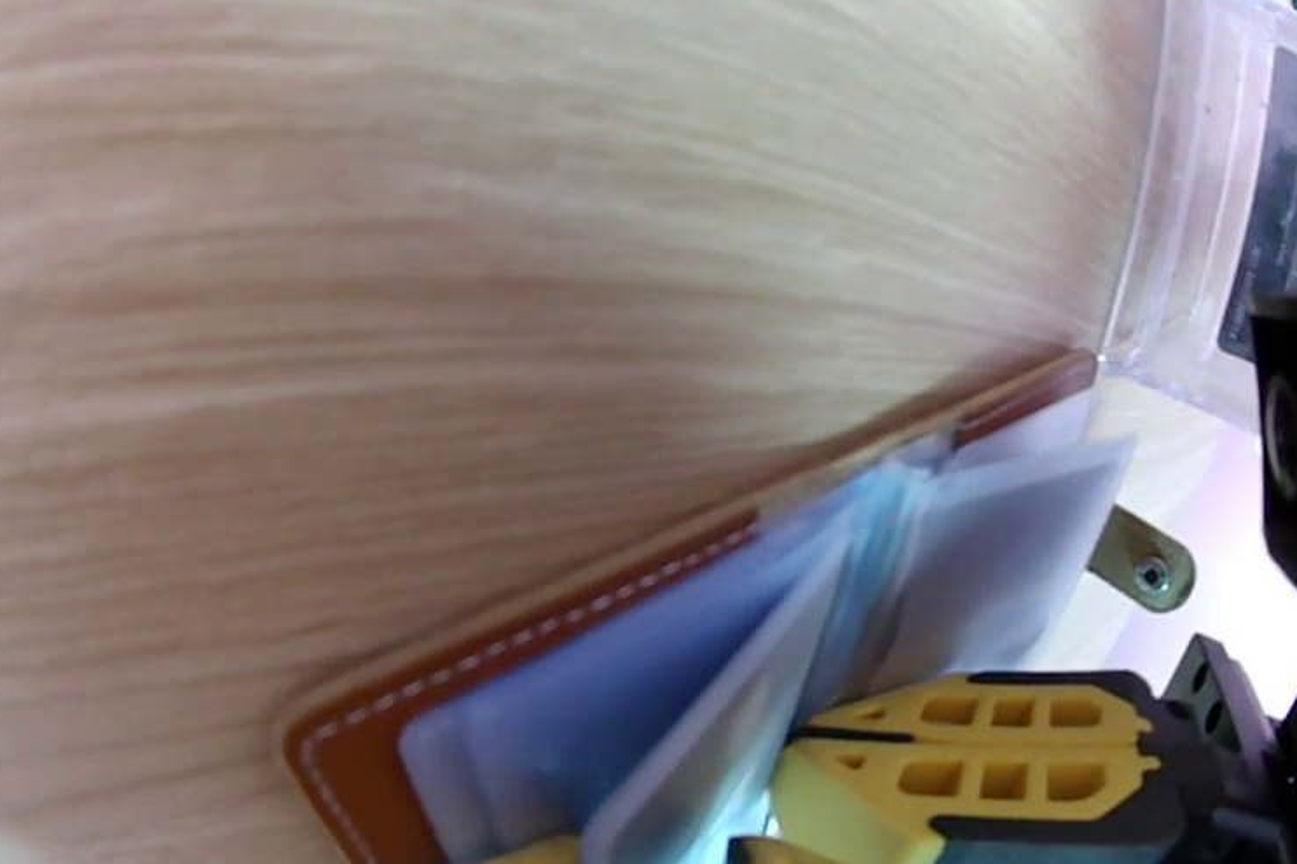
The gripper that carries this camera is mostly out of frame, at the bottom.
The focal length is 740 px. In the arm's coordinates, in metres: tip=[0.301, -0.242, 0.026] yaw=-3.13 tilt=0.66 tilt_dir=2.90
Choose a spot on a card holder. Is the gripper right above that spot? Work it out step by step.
Card holder: pixel (540, 639)
Going straight down, the gripper lands at: (666, 859)
Offset right in the image ≈ -0.007 m
Offset up in the image ≈ 0.036 m
Image right, in the arm's axes = (cos(yaw), sin(yaw)) = (cos(-3.13), sin(-3.13)) = (-1.000, -0.012)
Image up, in the arm's axes = (-sin(yaw), cos(yaw)) = (0.012, -1.000)
Move = offset right × image right + offset up × image up = -0.007 × (-1.000, -0.012) + 0.036 × (0.012, -1.000) = (0.007, -0.036) m
Goal = tip + move = (0.301, -0.242) + (0.007, -0.036) = (0.308, -0.278) m
Distance to move = √(0.007² + (-0.036)²) = 0.037 m
Lined up (within 0.02 m)? 0.037 ≥ 0.02, so no
